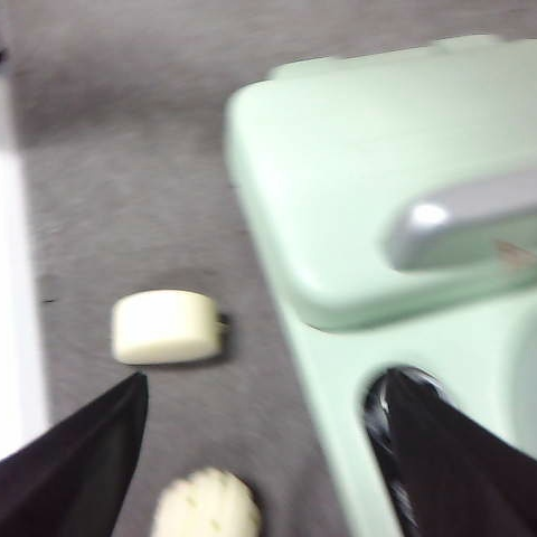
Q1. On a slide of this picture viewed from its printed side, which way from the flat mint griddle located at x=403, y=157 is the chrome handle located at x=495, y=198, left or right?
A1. right

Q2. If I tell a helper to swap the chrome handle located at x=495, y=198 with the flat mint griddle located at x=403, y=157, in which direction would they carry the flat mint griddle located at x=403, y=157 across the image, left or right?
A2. right

